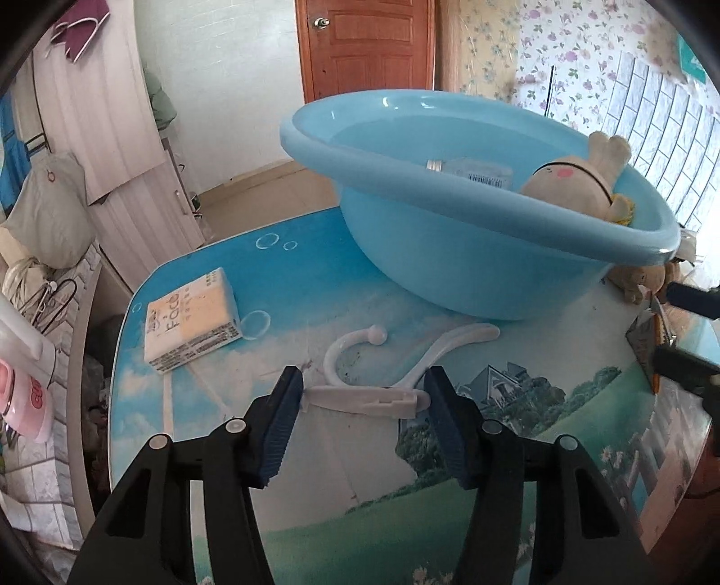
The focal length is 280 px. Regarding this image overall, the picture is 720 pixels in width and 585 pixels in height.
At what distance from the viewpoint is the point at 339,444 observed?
0.365 feet

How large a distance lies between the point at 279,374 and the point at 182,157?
1471mm

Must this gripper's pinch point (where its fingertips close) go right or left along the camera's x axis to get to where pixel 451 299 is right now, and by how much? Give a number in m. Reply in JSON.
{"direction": "right", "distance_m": 0.045}

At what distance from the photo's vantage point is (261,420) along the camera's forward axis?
0.263 ft

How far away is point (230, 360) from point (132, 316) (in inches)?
4.60

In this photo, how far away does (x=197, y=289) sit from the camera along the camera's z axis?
0.145m

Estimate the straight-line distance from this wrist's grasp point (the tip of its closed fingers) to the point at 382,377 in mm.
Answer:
11

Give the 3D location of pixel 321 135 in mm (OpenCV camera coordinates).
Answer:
(-25, -105, 151)

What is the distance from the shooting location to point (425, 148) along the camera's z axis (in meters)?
0.223

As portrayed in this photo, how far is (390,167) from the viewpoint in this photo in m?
0.068

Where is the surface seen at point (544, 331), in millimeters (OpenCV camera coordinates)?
(111, 19, 141)

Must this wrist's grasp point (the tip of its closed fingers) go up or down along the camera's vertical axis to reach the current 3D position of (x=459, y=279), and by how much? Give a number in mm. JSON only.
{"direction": "up", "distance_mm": 44}

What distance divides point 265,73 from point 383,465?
1557mm

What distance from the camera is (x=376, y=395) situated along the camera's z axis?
116mm

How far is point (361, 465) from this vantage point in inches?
4.13

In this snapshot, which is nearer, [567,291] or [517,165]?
[567,291]

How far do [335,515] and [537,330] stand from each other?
146mm

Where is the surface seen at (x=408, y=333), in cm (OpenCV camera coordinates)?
(2.5, 1.8, 14.7)

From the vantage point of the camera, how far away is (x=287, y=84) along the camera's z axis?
1068 mm

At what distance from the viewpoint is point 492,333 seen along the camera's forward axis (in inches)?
5.44

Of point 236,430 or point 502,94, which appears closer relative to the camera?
point 236,430

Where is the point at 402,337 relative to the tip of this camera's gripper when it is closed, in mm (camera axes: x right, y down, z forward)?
(22, -15, 15)

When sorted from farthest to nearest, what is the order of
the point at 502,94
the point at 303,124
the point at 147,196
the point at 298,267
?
the point at 502,94 → the point at 147,196 → the point at 298,267 → the point at 303,124

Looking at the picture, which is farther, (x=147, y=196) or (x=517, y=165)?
(x=147, y=196)

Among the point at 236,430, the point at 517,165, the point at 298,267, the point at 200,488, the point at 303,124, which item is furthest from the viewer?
the point at 517,165

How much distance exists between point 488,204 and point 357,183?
0.037 meters

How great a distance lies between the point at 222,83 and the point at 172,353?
1.435 m
